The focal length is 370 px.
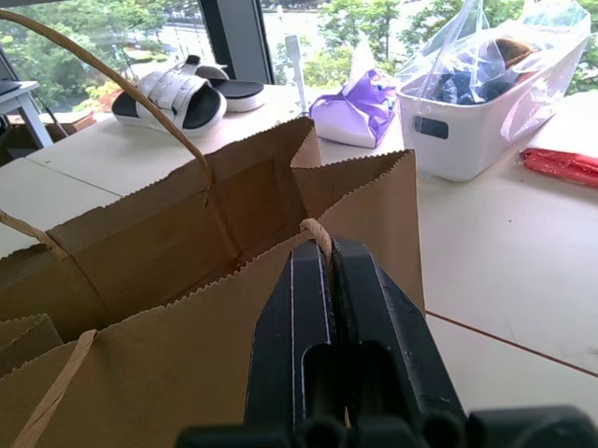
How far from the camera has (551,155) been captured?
0.354 metres

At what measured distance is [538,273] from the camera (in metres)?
0.281

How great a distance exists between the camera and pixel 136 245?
0.831 ft

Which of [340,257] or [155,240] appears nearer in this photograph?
[340,257]

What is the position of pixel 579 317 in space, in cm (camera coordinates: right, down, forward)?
(19.5, 6.4, 24.8)

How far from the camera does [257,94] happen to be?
2.090 feet

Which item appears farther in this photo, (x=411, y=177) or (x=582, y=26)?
(x=582, y=26)

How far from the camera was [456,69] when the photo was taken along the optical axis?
355 mm

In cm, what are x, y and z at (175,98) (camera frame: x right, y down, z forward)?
(-18.5, -19.5, 56.5)

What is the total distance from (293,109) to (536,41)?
32.1 centimetres

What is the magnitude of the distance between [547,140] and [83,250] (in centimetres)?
42.8

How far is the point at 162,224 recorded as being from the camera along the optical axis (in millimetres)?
256

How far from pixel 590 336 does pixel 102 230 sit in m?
0.328

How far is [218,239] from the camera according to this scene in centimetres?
27.5

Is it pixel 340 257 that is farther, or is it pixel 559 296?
pixel 559 296

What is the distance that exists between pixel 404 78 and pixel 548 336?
0.276 metres

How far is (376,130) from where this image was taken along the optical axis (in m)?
0.462

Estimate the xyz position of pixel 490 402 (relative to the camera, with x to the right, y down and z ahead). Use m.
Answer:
(0.116, 0.106, 0.216)

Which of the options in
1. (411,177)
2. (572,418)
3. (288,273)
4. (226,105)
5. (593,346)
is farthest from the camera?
(226,105)

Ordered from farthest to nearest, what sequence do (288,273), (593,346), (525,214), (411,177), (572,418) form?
(525,214), (593,346), (411,177), (288,273), (572,418)

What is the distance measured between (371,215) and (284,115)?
0.470 metres

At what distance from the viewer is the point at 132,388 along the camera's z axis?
0.115 m

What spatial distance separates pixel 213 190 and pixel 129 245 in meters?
0.068
